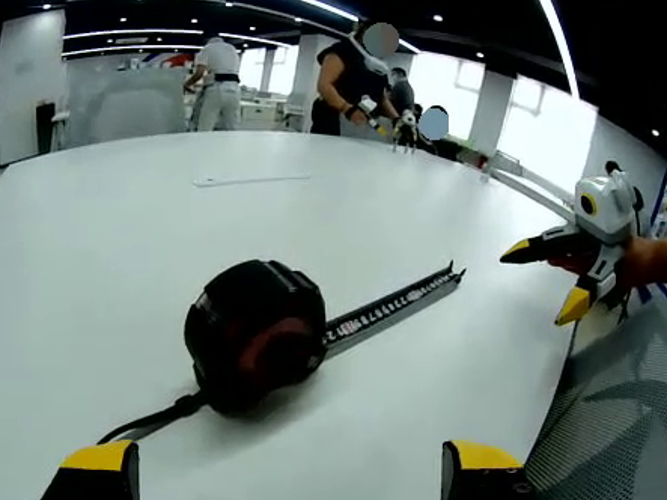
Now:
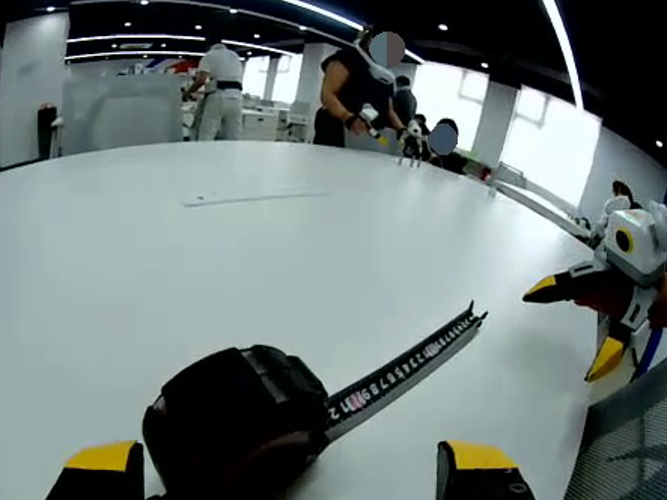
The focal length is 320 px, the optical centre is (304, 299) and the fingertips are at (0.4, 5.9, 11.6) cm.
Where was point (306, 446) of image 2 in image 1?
[310, 340]
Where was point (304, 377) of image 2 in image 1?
[306, 282]
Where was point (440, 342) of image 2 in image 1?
[421, 290]
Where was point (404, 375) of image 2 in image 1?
[389, 312]
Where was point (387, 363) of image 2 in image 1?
[375, 301]
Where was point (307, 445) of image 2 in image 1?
[311, 339]
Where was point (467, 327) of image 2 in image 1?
[447, 281]
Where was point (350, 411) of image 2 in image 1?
[344, 335]
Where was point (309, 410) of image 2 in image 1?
[312, 307]
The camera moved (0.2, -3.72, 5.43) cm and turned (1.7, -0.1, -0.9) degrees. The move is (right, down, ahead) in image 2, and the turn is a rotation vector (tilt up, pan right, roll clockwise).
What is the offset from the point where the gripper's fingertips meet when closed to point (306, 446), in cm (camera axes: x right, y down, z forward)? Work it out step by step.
Same point in image 1: (310, 340)
Lens distortion: too large to triangulate
Depth by eye ≈ 13.8 cm
Right of the camera ≈ 0.1 cm
Down from the camera ≈ 6.9 cm
From the fingertips = (right, down, depth) − fingertips = (0.1, 6.9, 13.8) − (0.4, 5.9, 11.6) = (-0.3, 1.0, 2.2) cm
Between the fingers? no
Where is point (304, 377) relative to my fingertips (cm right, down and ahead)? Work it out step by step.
Same point in image 1: (306, 282)
Lens distortion: small
Corrected for the turn = (306, 282) rotated by (-1.7, 0.1, 0.9) degrees = (307, 292)
Disparity in y = 292 − 377 = -85 px
Pixels from centre = 292 − 299 = -7 px
Depth = (focal length × move down − pixels from centre × move ahead) / disparity = (320 × (-3.72) − (-7) × 5.43) / (-85) = (-1190.4 − (-38.01)) / (-85) = -1152.39 / (-85) = 13.6 cm
Right of the camera = (x − centre x) × depth / focal length = (304 − 304) × 13.6 / 320 = 0.0 cm
Down from the camera = (y − centre y) × depth / focal length = (377 − 299) × 13.6 / 320 = 3.3 cm
From the fingertips = (right, down, depth) − fingertips = (0.0, 3.3, 13.6) − (0.4, 5.9, 11.6) = (-0.4, -2.6, 2.0) cm
Between the fingers? no
